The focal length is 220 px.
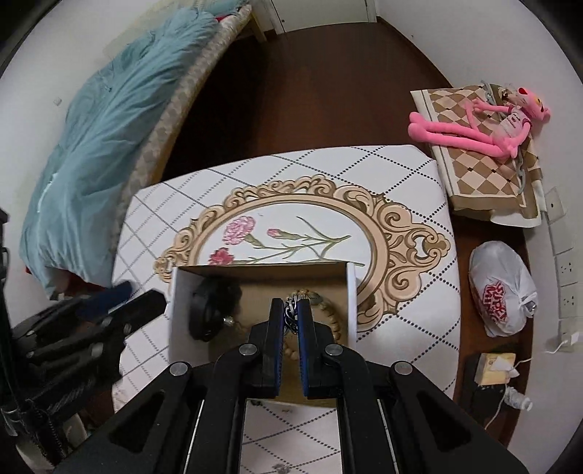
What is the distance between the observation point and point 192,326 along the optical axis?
21.7cm

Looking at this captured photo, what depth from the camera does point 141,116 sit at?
41.2 centimetres

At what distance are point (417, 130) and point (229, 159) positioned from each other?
0.797 m

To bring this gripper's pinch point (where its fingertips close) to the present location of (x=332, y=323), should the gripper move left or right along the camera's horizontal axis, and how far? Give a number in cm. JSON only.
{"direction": "right", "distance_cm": 4.4}

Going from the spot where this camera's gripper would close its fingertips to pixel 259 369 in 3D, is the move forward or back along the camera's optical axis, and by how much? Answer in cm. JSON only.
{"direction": "back", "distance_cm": 5.6}

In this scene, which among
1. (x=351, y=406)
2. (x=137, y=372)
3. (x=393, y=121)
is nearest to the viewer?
(x=351, y=406)

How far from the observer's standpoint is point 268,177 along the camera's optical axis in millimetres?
302

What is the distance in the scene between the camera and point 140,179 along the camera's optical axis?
45.0 cm

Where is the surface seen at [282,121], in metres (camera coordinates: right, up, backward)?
(-0.034, 0.599, -0.947)

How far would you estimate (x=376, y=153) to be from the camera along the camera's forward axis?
0.266 meters

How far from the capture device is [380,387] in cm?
6.3

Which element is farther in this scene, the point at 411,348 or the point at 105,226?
the point at 105,226

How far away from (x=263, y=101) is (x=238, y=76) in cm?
49.8

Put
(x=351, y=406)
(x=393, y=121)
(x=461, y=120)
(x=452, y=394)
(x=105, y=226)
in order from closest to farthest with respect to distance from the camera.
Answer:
1. (x=351, y=406)
2. (x=452, y=394)
3. (x=105, y=226)
4. (x=461, y=120)
5. (x=393, y=121)

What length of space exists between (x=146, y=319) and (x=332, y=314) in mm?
176

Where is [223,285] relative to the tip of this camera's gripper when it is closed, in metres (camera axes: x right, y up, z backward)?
(-0.076, -0.006, -0.113)

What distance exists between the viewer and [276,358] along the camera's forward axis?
0.257ft

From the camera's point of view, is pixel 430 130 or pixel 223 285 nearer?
pixel 223 285

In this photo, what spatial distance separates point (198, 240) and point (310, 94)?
41.13 inches

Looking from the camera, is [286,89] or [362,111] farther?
[286,89]

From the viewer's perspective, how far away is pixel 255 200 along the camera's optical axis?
11.69 inches

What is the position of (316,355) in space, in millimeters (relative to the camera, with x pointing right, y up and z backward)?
(10, -41, -80)

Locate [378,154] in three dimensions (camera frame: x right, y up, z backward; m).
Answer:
(0.118, 0.124, -0.265)

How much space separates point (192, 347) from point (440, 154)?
688 millimetres

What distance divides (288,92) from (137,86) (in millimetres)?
838

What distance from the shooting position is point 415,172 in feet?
0.801

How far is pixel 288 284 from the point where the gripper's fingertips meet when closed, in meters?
0.118
